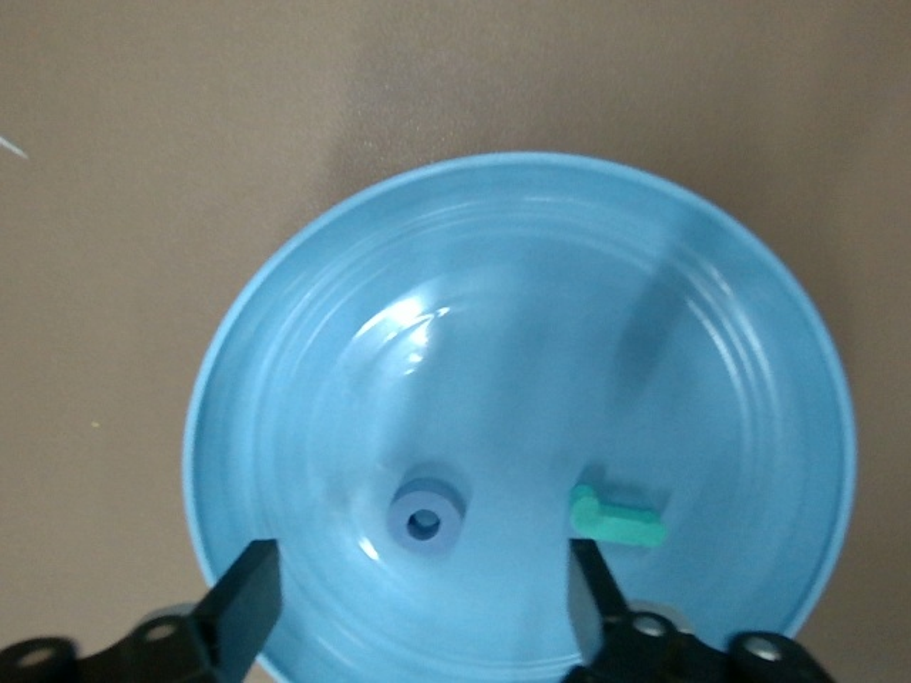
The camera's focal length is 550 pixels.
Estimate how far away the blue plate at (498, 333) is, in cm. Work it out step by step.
Physical span ≈ 18.8 cm
Edges: (189, 421), (851, 414)
Span in pixels = √((851 - 189)² + (421 - 414)²) = 662 px
Depth = focal length × physical span / span in pixels = 550 × 18.8 / 662 = 15.6 cm
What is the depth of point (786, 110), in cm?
16.0
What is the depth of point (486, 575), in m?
0.186
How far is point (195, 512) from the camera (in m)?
0.159
